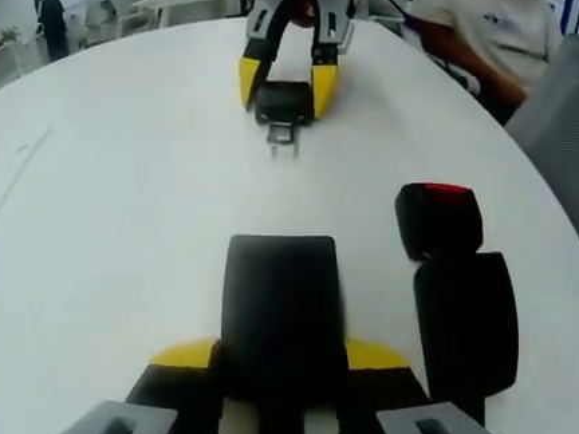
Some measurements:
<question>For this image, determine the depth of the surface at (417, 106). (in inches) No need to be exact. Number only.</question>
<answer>12</answer>
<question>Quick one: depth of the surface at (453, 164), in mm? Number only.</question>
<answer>227</answer>
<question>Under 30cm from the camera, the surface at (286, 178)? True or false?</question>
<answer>true</answer>
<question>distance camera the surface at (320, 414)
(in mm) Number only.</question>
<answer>108</answer>
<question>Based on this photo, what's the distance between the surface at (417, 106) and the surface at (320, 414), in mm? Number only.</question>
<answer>318</answer>
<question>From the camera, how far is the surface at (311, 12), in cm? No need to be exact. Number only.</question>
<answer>25</answer>
